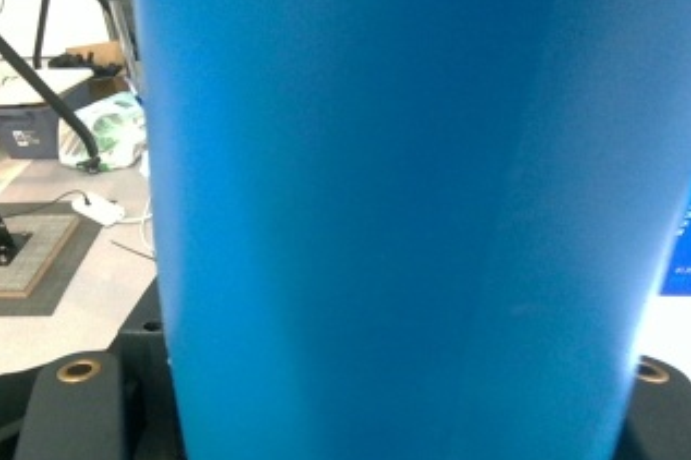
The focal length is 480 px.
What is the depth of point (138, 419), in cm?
7.8
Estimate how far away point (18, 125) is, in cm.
213.3
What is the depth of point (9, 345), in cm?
128.5
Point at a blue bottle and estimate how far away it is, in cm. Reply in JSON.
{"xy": [426, 153], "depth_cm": 3.9}
